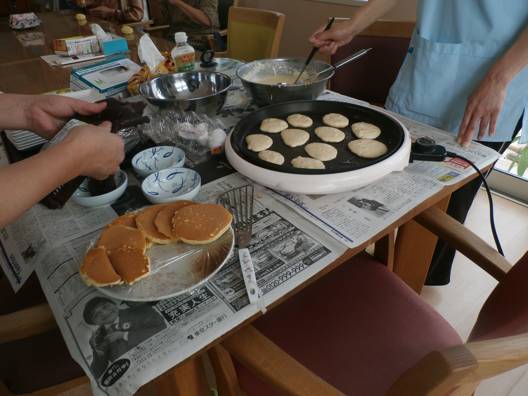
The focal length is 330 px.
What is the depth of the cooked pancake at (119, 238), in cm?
63.0
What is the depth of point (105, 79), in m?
1.499
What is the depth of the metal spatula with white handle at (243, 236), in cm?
74.7
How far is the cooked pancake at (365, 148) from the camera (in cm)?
93.7
